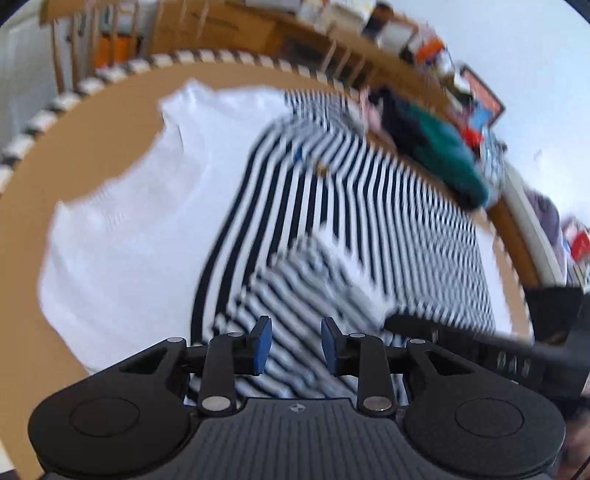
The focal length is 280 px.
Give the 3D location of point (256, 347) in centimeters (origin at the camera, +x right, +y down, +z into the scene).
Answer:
(-1.5, 3.4, 9.5)

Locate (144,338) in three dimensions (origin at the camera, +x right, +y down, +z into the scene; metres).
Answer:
(-0.088, 0.050, 0.135)

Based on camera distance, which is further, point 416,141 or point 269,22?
point 269,22

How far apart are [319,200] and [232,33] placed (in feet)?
2.78

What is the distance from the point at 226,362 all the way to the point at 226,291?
107mm

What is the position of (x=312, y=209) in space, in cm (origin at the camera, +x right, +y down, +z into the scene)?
(1.4, -4.2, 26.9)

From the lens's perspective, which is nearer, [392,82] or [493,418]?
[493,418]

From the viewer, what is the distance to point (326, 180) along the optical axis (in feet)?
1.01

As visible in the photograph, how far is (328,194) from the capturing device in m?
0.29

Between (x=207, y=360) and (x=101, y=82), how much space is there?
0.39 m

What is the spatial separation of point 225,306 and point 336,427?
0.14 m

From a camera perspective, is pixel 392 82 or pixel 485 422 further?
pixel 392 82

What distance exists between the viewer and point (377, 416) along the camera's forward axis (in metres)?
0.06

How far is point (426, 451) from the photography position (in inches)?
1.59

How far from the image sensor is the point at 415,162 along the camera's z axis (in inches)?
18.00

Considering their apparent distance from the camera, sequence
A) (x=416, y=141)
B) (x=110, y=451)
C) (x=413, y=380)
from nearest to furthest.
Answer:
(x=110, y=451)
(x=413, y=380)
(x=416, y=141)

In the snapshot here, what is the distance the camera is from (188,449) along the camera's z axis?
0.139ft

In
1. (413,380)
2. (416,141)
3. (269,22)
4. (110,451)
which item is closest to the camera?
(110,451)

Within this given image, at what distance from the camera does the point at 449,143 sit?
0.53m

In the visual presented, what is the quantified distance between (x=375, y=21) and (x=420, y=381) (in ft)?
3.50

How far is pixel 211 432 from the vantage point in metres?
0.05

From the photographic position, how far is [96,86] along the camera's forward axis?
0.23 metres

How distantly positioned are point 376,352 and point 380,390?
0.074 ft
